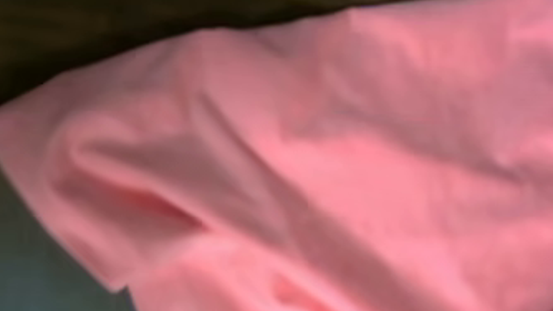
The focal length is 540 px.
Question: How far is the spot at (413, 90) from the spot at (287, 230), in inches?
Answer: 3.7

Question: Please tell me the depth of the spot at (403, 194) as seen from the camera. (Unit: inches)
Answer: 10.8

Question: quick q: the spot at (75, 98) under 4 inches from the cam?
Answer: no

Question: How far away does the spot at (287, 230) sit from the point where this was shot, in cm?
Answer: 25.0

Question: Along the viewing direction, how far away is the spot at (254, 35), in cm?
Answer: 24.6

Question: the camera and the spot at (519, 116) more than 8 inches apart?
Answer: yes

